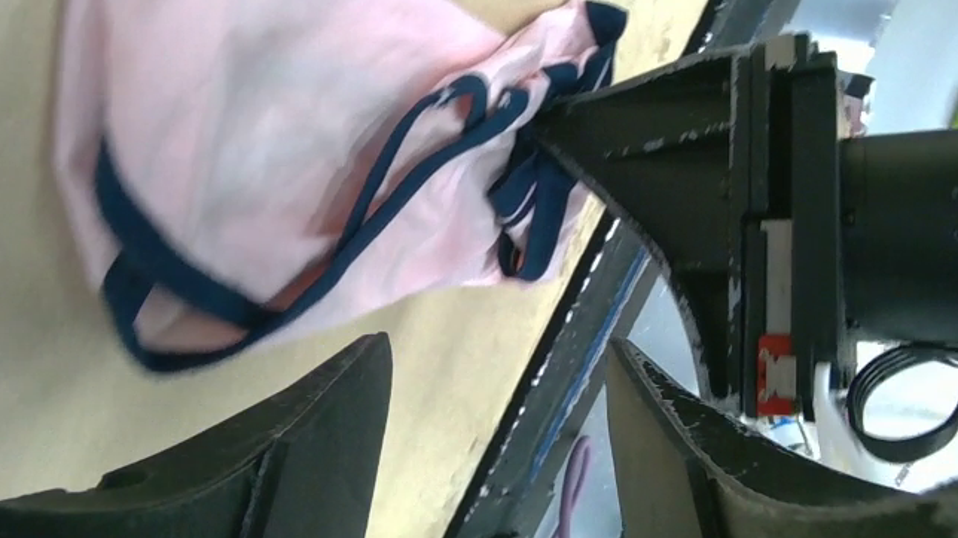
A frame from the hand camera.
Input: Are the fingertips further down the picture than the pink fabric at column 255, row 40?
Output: yes
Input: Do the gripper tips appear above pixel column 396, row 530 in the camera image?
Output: yes
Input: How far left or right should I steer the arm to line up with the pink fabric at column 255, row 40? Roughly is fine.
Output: left by 5 centimeters
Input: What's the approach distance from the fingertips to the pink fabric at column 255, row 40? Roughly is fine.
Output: 4 centimeters
